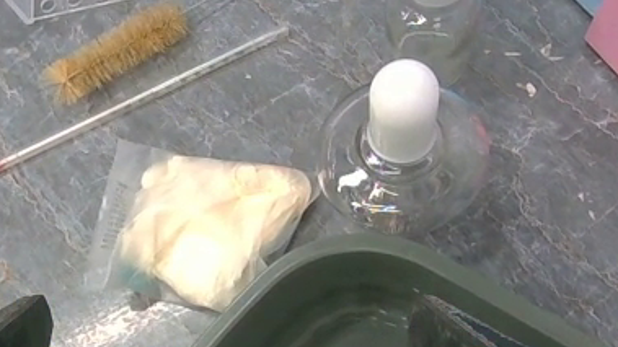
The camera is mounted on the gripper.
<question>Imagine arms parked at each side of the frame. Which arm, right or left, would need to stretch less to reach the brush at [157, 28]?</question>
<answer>left</answer>
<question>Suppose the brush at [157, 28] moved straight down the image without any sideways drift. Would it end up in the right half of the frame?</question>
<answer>no</answer>
